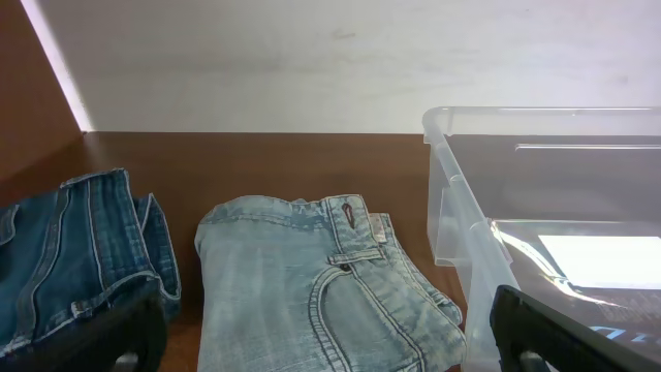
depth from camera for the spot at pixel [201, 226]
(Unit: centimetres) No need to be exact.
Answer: 32 centimetres
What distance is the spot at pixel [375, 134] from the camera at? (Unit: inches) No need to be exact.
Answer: 25 inches
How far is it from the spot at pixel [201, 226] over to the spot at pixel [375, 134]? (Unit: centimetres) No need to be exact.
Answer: 39 centimetres
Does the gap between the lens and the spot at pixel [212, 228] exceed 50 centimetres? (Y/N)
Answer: N
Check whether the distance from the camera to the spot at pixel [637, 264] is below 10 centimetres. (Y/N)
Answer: N
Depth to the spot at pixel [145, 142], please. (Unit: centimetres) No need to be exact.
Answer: 62 centimetres
